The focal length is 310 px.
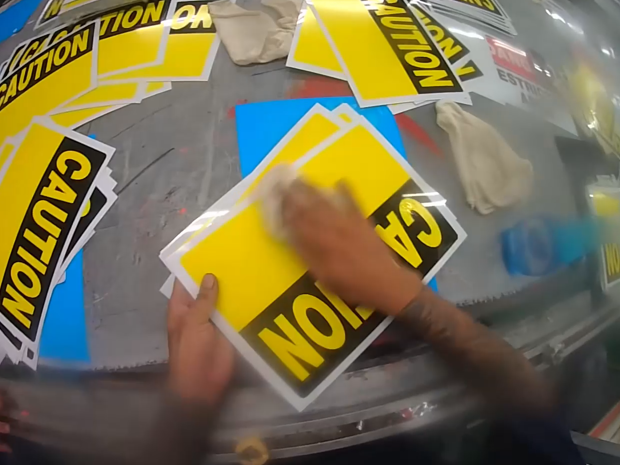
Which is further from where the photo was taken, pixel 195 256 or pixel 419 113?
pixel 419 113

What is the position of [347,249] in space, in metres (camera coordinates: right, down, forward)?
(0.042, 0.019, 0.344)

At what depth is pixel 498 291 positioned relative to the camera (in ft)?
1.402

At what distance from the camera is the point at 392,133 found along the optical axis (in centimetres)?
45.2

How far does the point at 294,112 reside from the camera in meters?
0.441

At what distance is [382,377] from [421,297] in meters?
0.131

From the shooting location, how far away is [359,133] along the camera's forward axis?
0.438 metres

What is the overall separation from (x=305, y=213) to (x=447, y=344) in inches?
9.23

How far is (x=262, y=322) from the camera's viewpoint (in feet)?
1.157

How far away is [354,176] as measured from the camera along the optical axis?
417 mm

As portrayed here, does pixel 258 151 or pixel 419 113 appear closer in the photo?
pixel 258 151

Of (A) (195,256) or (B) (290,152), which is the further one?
(B) (290,152)

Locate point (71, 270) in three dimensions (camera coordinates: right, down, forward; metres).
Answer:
(-0.348, 0.052, 0.346)

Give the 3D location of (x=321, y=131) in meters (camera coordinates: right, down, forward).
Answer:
(0.016, -0.146, 0.430)

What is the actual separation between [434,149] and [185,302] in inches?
16.92

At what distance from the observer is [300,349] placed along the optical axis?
1.167 feet

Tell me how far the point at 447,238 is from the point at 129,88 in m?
0.563

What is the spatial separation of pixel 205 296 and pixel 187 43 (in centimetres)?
43.2

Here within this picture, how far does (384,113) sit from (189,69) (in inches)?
12.98

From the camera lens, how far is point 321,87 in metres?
0.454

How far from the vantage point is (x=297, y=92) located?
1.478 feet
